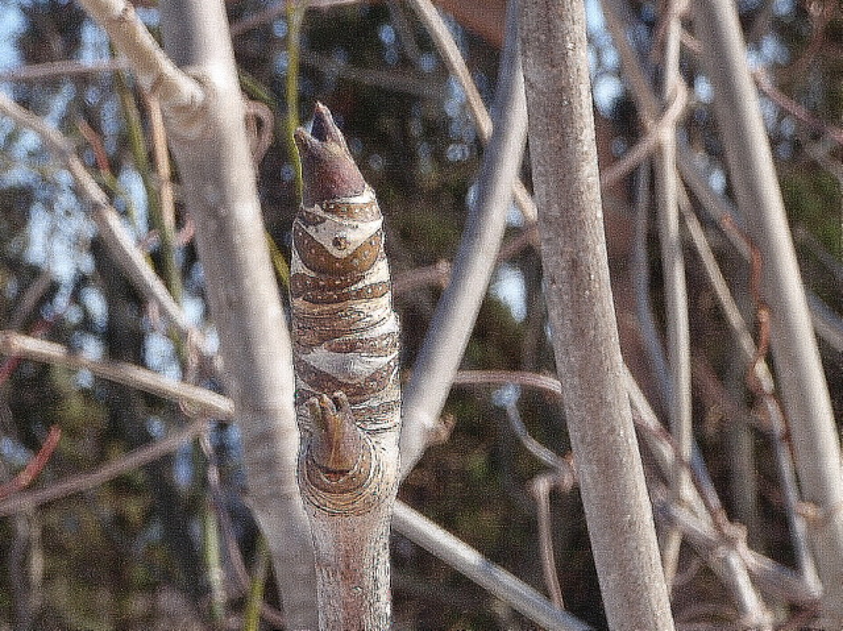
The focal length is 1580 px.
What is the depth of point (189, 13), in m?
0.269
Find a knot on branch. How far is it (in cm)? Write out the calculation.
Location: (339, 460)
Edge pixels: (323, 394), (352, 513)
Span in pixels = sqrt((352 - 323)^2 + (513 - 394)^2) = 122 px
True span: about 1.5 cm
Depth = focal length * true span / span in pixels = 1580 * 1.5 / 122 = 19.4 cm
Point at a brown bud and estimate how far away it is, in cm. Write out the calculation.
Location: (327, 161)
Edge pixels: (316, 103), (336, 198)
Span in pixels = sqrt((336 - 316)^2 + (198 - 103)^2) = 97 px
True span: about 1.2 cm
Depth = focal length * true span / span in pixels = 1580 * 1.2 / 97 = 19.5 cm
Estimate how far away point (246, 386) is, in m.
0.264
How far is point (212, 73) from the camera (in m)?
0.265
